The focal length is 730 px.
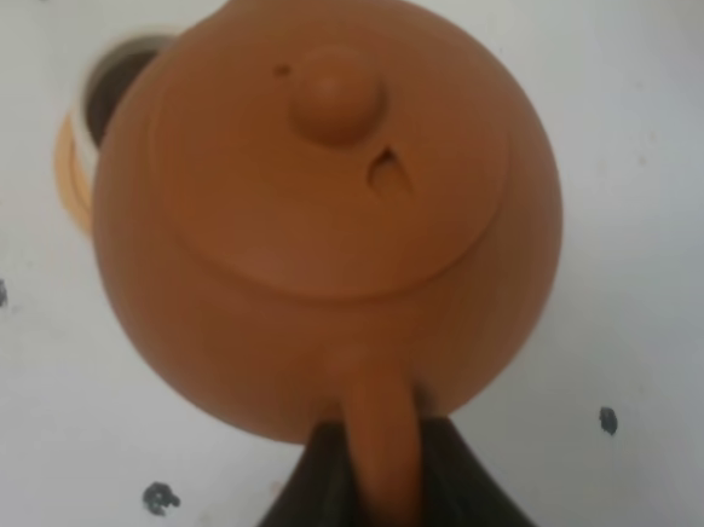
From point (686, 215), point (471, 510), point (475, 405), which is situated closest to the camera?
point (471, 510)

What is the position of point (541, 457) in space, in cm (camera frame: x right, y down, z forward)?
(6.8, 7.0, 26.5)

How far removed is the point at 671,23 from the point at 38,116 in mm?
265

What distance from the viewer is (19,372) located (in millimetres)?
223

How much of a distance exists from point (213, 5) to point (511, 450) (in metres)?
0.191

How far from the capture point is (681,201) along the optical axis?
12.18 inches

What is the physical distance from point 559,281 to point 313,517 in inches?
8.67

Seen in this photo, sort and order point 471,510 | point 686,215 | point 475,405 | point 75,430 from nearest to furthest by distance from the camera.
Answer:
1. point 471,510
2. point 75,430
3. point 475,405
4. point 686,215

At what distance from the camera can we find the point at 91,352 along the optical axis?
0.755 ft

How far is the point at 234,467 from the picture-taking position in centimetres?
23.4

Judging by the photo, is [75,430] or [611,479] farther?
[611,479]

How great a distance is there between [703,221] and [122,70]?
236 millimetres

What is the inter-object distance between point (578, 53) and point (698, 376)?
5.51 inches

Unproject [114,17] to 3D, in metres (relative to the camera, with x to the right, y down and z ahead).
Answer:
(-0.081, -0.084, 0.256)

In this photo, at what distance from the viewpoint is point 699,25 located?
33.5cm

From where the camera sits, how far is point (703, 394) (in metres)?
0.291

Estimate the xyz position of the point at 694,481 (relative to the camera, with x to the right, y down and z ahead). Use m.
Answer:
(0.130, 0.083, 0.281)

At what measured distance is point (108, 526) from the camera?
0.724ft

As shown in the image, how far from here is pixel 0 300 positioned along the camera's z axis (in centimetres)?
22.6

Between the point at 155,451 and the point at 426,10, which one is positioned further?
the point at 426,10

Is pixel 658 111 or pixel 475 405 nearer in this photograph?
pixel 475 405

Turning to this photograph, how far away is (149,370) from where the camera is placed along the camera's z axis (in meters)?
0.234

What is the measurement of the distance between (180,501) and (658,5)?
11.21 inches
